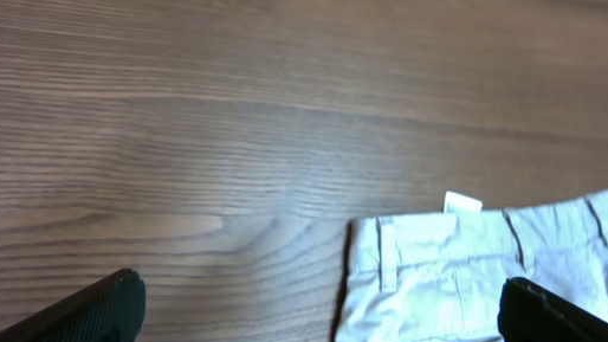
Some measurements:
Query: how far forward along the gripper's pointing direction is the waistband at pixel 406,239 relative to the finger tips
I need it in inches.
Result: ~7.2 in
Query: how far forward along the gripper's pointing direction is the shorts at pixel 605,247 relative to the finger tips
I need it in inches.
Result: ~8.9 in
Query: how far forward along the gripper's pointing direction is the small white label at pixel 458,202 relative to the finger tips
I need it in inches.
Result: ~8.5 in
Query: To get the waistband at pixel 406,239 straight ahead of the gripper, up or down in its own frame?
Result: down
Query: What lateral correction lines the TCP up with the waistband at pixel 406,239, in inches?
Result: 2.7 in to the right
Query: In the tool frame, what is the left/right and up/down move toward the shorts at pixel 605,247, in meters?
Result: 0.277 m to the right, 0.174 m down
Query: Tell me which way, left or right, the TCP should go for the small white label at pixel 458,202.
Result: right
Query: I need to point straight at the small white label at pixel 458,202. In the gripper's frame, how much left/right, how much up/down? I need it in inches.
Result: 4.7 in to the right, 4.5 in down
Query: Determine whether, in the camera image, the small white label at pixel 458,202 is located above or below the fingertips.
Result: above
